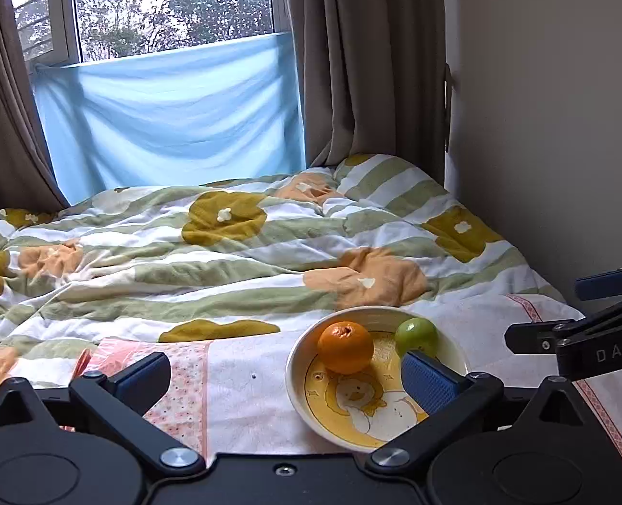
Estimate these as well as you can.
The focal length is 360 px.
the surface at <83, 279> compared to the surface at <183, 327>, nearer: surface at <183, 327>
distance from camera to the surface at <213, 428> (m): 0.331
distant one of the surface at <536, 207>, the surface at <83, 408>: surface at <536, 207>
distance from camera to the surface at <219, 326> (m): 0.712
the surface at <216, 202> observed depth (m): 1.070
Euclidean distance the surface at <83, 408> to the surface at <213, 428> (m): 0.299
